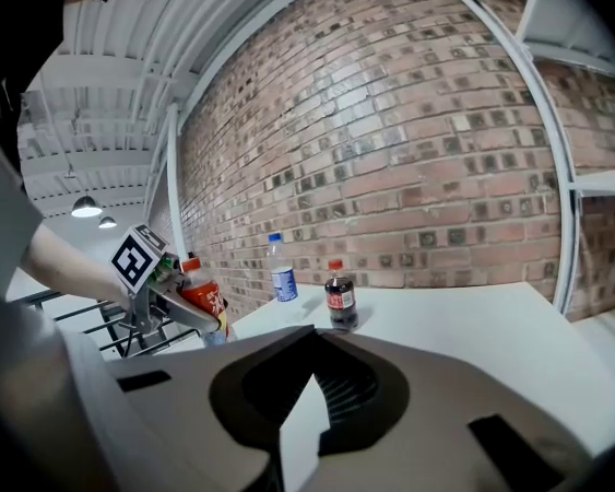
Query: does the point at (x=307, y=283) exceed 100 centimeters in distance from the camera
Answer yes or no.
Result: no
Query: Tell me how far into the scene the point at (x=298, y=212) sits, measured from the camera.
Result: about 64.5 centimeters
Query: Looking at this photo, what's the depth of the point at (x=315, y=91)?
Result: about 49.2 centimeters
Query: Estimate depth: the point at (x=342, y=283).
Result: about 32.1 centimeters
